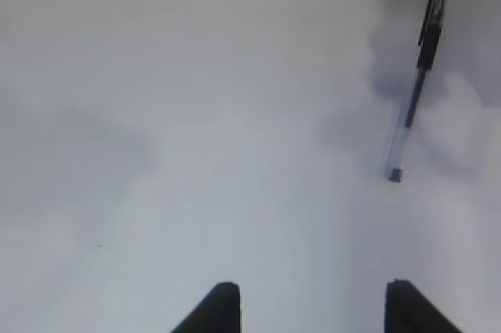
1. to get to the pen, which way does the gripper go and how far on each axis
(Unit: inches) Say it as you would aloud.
right by three inches, up by three inches, forward by ten inches
